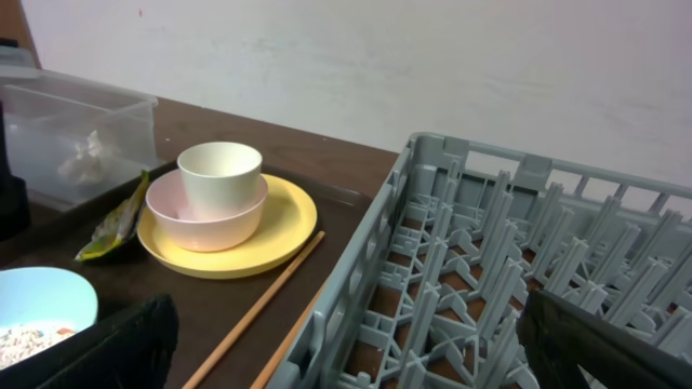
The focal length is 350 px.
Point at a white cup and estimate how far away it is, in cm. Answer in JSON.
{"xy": [220, 165], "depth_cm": 35.5}
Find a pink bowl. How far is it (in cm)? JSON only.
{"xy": [200, 236], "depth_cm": 32.5}
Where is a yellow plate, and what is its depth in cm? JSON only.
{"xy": [279, 237], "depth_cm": 37.7}
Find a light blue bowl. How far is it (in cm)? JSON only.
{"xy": [47, 293], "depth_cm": 25.1}
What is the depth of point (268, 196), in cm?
43.7
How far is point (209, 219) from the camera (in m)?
0.335
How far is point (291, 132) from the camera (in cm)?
65.7
